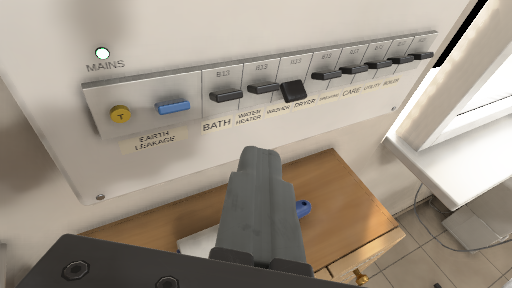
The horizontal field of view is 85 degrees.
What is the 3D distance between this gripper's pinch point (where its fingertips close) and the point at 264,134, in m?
0.178

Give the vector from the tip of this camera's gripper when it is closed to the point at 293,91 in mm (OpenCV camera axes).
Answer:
(36, -65, 115)

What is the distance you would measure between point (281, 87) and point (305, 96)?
0.025 metres

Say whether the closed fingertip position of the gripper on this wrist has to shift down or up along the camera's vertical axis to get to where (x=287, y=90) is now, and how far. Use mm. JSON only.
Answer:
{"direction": "up", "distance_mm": 65}

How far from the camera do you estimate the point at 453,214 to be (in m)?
1.665

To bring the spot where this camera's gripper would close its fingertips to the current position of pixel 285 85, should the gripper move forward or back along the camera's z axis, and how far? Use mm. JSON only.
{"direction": "forward", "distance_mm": 113}

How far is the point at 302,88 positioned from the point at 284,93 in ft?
0.067

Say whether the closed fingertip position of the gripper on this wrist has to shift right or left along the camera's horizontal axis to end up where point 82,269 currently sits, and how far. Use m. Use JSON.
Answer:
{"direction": "left", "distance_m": 0.034}

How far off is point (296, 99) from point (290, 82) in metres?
0.018

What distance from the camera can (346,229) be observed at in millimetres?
483

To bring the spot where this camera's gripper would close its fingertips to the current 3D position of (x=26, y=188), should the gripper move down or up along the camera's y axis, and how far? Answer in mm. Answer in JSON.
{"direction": "down", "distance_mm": 36}

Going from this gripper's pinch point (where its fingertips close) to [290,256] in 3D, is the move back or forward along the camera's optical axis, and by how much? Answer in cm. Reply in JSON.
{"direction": "back", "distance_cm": 7.0}

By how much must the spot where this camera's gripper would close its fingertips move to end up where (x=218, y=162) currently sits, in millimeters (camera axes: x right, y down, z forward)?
(-44, 7, 173)

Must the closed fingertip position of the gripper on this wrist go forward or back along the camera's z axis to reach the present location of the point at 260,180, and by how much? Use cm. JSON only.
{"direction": "back", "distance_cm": 3.5}

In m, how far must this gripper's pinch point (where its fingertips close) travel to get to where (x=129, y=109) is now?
0.119

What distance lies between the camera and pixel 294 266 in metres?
0.078

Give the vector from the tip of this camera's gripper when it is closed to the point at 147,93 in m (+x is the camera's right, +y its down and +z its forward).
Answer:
(-0.081, -0.052, 0.055)

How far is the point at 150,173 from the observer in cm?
28.4

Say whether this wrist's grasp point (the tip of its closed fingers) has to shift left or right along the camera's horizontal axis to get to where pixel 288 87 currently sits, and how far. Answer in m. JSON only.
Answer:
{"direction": "right", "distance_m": 0.031}

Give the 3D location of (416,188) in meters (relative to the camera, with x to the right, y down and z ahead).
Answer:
(0.822, 0.228, 1.432)
